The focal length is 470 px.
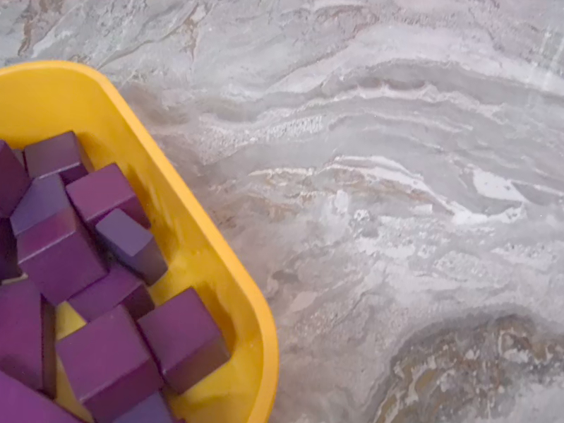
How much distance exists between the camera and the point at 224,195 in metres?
0.304

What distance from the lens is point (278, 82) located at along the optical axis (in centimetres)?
36.5

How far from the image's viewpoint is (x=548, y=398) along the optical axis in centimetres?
21.8

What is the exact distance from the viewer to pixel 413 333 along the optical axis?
0.243m

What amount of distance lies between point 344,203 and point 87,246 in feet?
0.478

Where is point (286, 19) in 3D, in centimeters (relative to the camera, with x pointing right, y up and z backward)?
(0.6, 15.2, -41.2)

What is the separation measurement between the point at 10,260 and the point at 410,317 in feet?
0.703

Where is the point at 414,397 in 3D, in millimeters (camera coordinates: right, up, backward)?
(65, -84, -224)

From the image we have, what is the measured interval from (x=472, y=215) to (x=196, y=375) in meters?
0.180

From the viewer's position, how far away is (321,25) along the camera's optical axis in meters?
0.406

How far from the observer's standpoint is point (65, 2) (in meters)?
0.441

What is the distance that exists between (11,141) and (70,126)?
33 millimetres

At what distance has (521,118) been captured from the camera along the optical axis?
1.077 feet

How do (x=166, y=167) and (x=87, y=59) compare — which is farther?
(x=87, y=59)

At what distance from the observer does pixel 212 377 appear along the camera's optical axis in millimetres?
233

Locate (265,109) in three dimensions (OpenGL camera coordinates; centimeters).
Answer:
(-1.1, 6.8, -34.8)

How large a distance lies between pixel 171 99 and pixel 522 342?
27.8cm

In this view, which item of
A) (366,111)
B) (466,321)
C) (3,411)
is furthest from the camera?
(366,111)

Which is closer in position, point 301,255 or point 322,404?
point 322,404

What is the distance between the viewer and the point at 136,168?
0.925 feet

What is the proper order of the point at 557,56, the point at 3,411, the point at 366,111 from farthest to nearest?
the point at 557,56 → the point at 366,111 → the point at 3,411

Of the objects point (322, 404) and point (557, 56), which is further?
point (557, 56)

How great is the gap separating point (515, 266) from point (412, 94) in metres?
0.146
